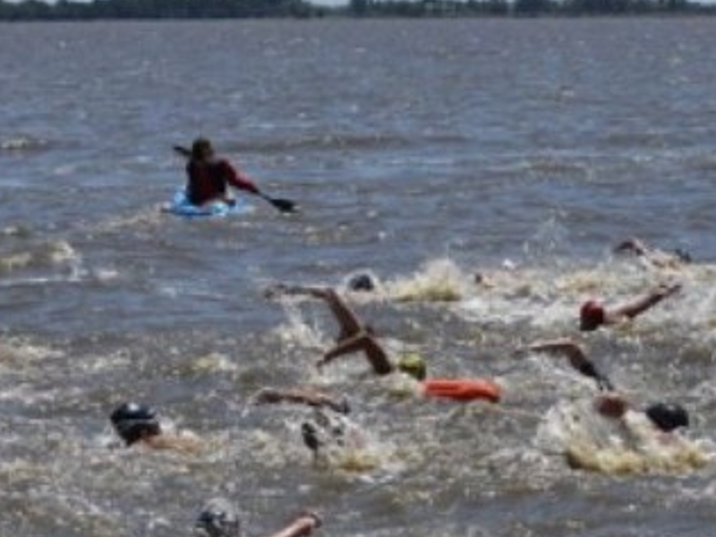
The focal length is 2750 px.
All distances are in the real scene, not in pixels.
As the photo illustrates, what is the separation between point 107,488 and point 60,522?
45.9 inches

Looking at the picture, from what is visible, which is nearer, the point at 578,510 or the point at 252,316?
the point at 578,510

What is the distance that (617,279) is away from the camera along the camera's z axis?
3019 centimetres

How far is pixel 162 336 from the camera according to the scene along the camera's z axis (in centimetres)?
2688

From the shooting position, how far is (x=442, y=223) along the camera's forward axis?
3920cm

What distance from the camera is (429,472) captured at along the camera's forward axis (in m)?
19.4

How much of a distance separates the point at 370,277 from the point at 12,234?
8.91 m

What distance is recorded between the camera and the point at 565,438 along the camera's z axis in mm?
19692

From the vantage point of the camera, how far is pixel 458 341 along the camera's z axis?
26112 millimetres

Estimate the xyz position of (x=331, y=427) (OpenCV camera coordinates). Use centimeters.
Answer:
(-19, 115, 1992)

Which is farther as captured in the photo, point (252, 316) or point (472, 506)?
point (252, 316)

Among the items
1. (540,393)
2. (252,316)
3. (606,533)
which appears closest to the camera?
(606,533)

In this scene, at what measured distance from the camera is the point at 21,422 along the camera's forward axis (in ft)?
71.2

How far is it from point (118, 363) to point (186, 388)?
1.62 meters

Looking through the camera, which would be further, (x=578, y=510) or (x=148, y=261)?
(x=148, y=261)

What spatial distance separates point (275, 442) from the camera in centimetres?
2053

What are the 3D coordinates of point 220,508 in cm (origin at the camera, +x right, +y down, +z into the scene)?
(-80, 140, 1598)

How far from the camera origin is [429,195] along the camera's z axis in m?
43.9

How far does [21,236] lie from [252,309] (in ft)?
27.5

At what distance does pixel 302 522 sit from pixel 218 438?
4.26 metres

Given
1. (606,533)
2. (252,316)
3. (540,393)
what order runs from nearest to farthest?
1. (606,533)
2. (540,393)
3. (252,316)

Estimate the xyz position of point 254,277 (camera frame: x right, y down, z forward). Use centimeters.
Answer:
(-120, 11, 3196)

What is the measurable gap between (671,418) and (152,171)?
31.3 meters
